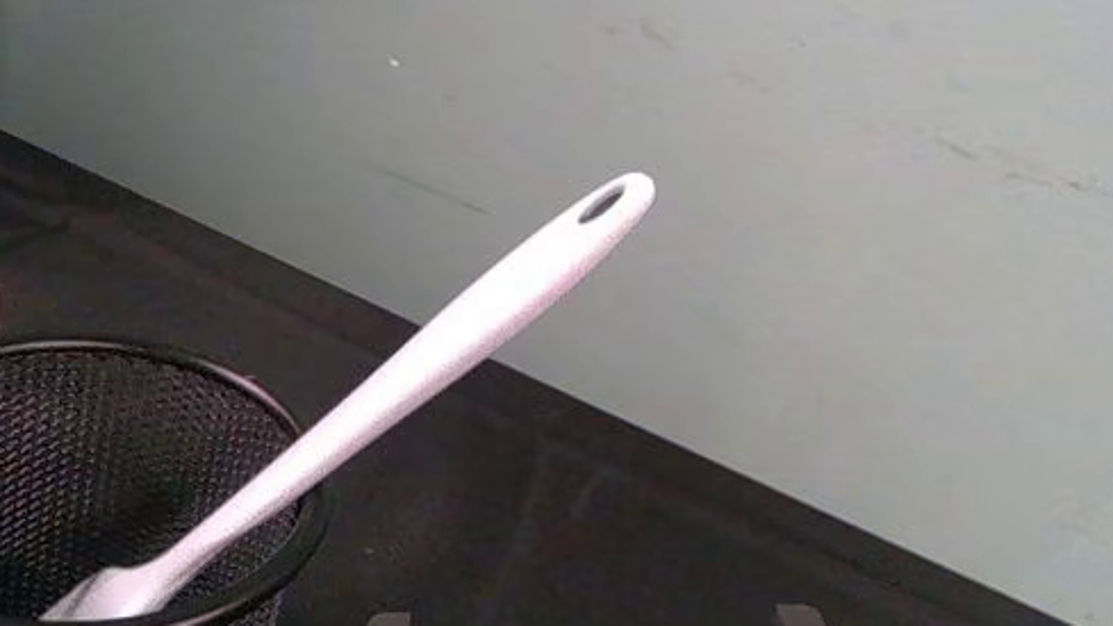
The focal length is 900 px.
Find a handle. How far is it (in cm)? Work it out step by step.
Position in the image: (574, 240)
Opposite edges: (158, 577), (652, 182)
Apparent span = sqrt((652 - 158)**2 + (577 - 182)**2) = 633 px
Physical span ~ 13.3 cm
Distance = focal length * physical span / apparent span = 900 * 13.3 / 633 = 18.9 cm
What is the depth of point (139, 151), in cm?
84.7
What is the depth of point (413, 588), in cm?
32.4
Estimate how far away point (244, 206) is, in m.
0.835
